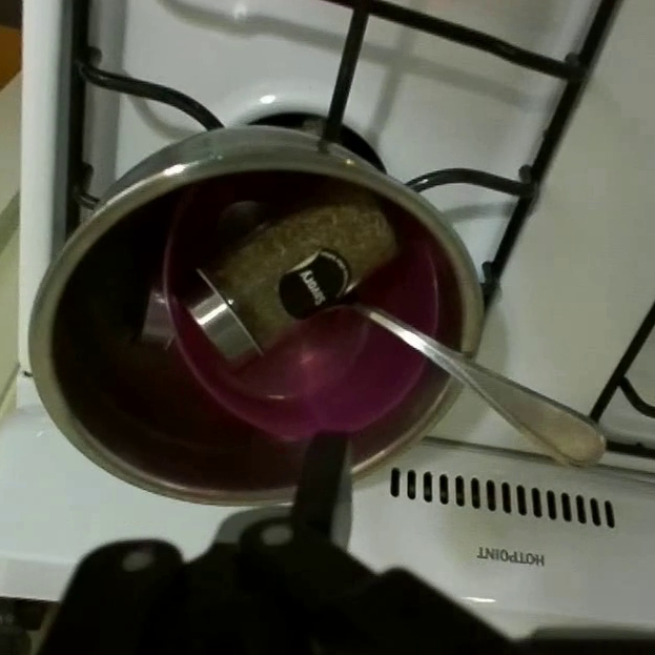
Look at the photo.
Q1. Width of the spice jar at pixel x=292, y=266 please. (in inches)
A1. 1.7 inches.

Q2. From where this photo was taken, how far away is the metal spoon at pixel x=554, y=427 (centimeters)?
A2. 32.4 centimeters.

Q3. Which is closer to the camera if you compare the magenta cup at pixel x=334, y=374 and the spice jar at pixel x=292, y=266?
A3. The spice jar.

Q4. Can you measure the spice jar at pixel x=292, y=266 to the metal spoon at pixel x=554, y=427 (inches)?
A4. 5.0 inches.

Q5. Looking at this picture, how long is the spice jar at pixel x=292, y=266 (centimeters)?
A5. 8.5 centimeters.

